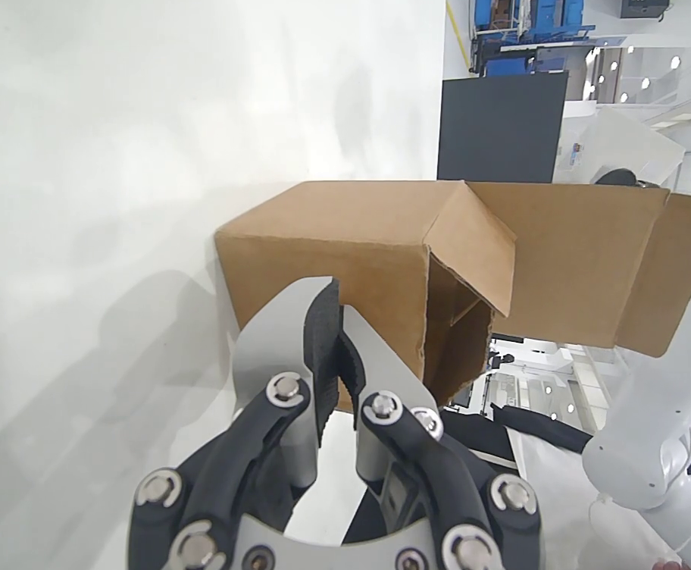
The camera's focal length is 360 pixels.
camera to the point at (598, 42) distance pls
5.552 meters
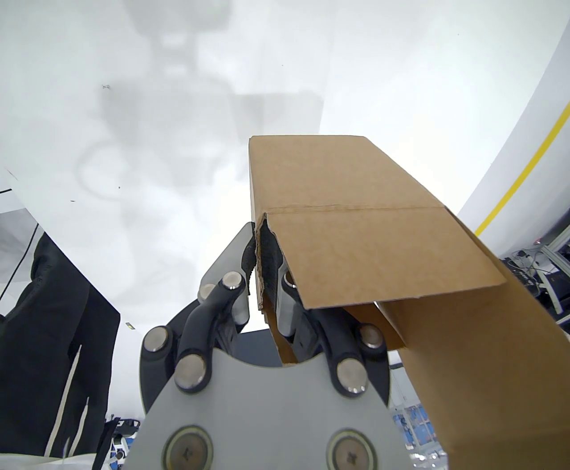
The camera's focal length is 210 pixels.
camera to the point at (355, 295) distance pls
0.061 meters
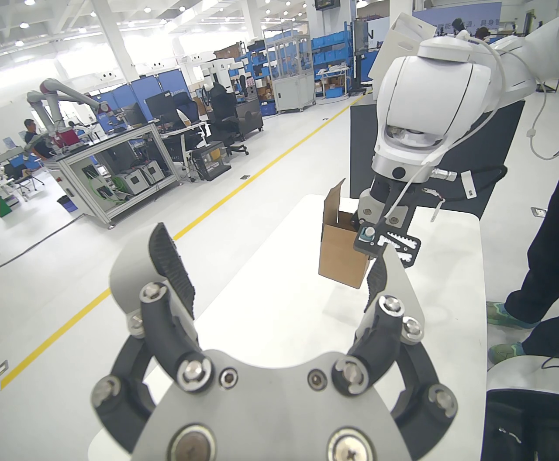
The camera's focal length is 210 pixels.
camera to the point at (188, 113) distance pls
3.543 meters
